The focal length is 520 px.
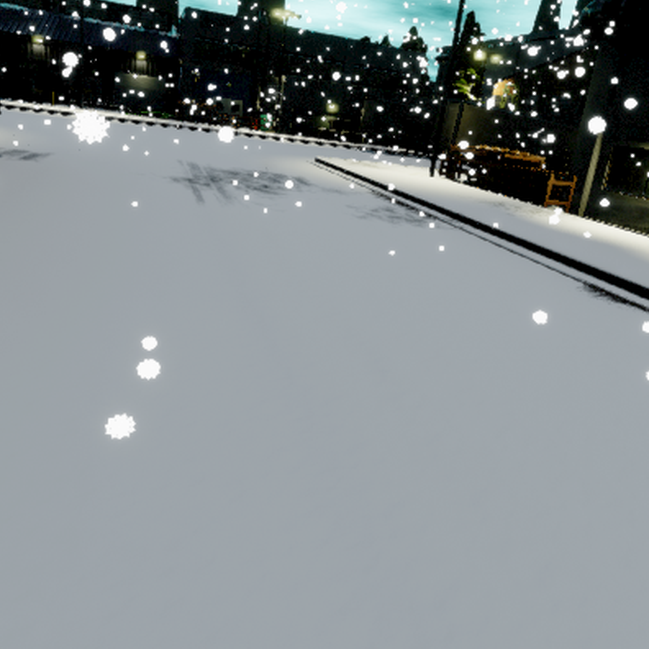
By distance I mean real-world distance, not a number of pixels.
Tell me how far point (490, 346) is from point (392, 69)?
54494 mm

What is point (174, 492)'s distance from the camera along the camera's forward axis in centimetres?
339

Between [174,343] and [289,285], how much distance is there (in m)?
2.42

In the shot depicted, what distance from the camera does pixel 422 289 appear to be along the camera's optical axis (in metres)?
7.97

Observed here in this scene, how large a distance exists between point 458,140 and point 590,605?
29.2 meters

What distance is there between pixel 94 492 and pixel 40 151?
1702 centimetres

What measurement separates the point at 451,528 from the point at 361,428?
3.60ft

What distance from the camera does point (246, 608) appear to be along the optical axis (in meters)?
2.74

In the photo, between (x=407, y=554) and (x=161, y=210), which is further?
(x=161, y=210)

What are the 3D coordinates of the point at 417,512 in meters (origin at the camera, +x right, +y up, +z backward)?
(0.59, -1.16, -3.51)

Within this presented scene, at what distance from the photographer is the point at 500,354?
600 centimetres

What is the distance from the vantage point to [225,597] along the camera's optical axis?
9.14 ft

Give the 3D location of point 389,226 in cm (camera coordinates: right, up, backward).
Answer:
(155, 238, -1229)

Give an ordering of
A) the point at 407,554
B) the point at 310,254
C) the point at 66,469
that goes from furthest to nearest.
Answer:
the point at 310,254
the point at 66,469
the point at 407,554

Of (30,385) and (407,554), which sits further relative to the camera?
(30,385)

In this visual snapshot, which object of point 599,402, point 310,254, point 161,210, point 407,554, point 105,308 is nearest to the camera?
point 407,554

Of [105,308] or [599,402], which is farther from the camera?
[105,308]

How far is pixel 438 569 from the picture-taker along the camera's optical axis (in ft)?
10.2

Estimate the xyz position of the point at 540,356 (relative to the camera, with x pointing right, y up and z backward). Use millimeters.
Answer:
(2490, -334, -6106)

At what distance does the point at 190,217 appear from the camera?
10590 millimetres

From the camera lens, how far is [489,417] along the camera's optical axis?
468cm

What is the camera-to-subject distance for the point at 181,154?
21251 mm

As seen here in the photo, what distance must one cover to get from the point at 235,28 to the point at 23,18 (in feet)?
63.7
